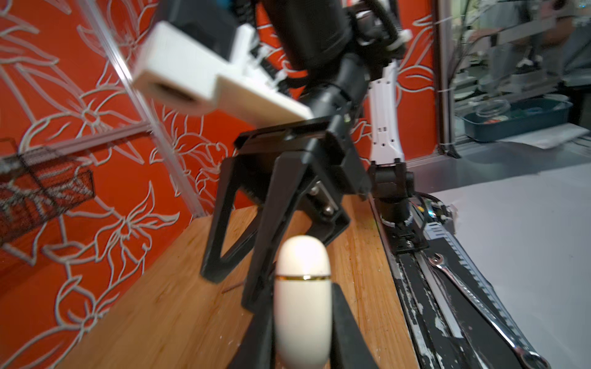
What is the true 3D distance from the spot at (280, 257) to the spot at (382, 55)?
About 20.6 centimeters, straight-line.
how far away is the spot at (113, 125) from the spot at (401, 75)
It's about 95.2 centimeters.
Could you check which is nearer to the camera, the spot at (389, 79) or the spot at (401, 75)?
The spot at (389, 79) is the nearer one.
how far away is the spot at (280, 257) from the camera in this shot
It's about 7.8 centimeters away.
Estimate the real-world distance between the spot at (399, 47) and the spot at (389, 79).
Close to 23.6 centimeters.
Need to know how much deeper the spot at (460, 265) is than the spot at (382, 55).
It's 15.1 centimeters farther away.
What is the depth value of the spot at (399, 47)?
The spot at (399, 47) sits about 19.8 centimeters away.
